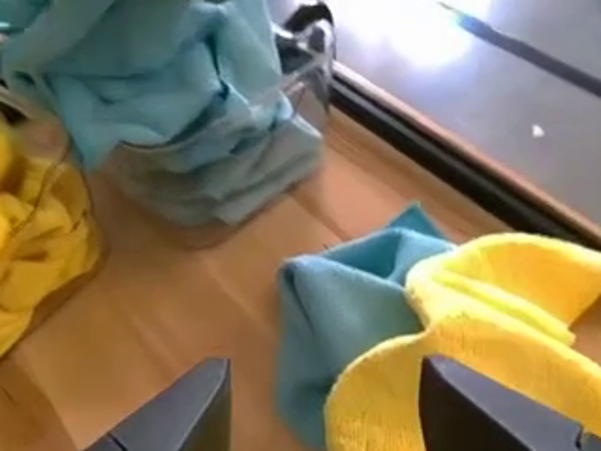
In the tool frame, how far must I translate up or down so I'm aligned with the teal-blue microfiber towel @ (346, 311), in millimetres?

80 millimetres down

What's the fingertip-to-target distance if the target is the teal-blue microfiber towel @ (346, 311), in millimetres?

228 millimetres

